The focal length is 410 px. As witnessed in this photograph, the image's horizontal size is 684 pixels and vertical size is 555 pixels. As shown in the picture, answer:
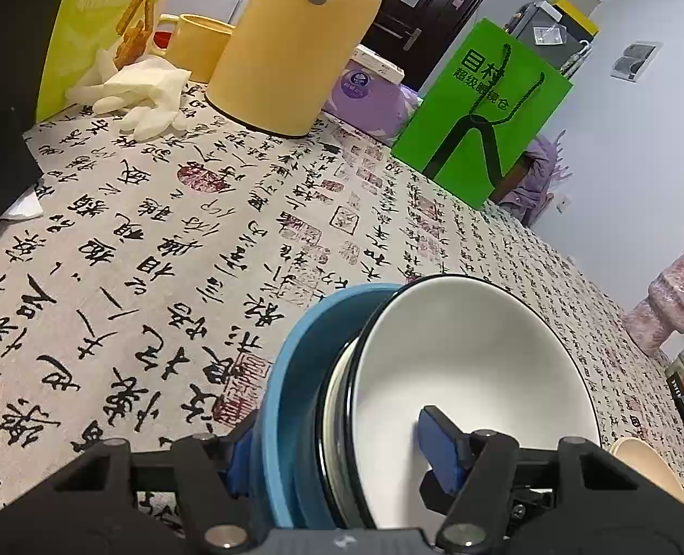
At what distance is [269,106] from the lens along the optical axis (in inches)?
16.93

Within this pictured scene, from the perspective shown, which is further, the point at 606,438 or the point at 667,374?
the point at 667,374

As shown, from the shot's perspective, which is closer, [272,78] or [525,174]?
[272,78]

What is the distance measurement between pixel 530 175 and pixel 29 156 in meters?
1.364

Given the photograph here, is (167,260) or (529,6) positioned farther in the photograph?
(529,6)

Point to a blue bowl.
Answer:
(289, 390)

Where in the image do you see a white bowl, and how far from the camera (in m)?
[458,363], 0.171 m

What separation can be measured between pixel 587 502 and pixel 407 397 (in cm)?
10.7

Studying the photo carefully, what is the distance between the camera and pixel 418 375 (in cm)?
16.7

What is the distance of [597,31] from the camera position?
7.944ft

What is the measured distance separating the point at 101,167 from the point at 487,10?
5095 mm

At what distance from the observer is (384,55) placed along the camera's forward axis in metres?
4.396

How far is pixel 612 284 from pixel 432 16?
4106 mm

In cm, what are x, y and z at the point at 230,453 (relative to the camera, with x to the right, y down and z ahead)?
(-3.0, 4.7, 10.0)

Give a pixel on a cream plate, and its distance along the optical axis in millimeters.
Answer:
[644, 461], 292 millimeters

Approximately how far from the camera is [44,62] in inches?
8.77

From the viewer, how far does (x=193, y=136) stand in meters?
0.358

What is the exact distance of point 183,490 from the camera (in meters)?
0.070

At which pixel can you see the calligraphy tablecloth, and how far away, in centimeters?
[157,258], 23.0 centimeters

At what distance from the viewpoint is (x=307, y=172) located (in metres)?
0.427

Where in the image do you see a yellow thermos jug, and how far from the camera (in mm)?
[293,35], 379 mm

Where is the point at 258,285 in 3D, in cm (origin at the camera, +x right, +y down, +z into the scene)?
(-5.4, 0.4, 26.0)
